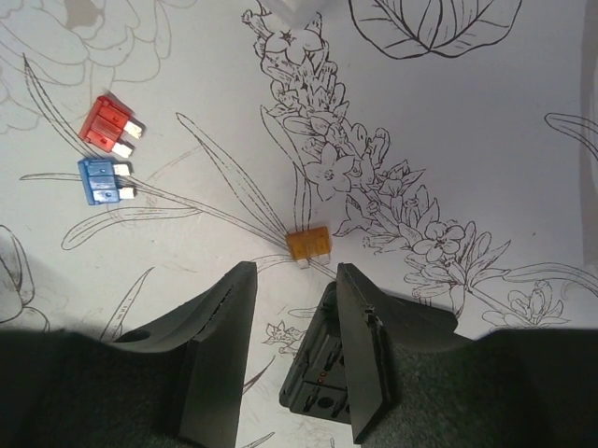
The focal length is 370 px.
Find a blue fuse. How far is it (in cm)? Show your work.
Location: (98, 172)
Edge pixels: (83, 184), (129, 174)
Apparent size = √((129 − 83)² + (184 − 174)²) = 47 px
Actual size ≈ 1.8 cm
Distance = focal length × actual size ÷ apparent size = 370 × 1.8 ÷ 47 = 14.2 cm
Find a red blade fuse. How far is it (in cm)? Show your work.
Location: (108, 119)
Edge pixels: (101, 149), (123, 108)
Apparent size = √((123 − 101)² + (149 − 108)²) = 47 px
Actual size ≈ 1.9 cm
Distance = focal length × actual size ÷ apparent size = 370 × 1.9 ÷ 47 = 15.0 cm
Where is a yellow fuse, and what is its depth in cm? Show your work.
Location: (308, 245)
Edge pixels: (291, 252), (330, 244)
Apparent size = √((330 − 291)² + (252 − 244)²) = 40 px
Actual size ≈ 1.8 cm
Distance = focal length × actual size ÷ apparent size = 370 × 1.8 ÷ 40 = 16.6 cm
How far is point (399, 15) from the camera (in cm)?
13.0
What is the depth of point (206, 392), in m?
0.071
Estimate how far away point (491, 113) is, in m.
0.145
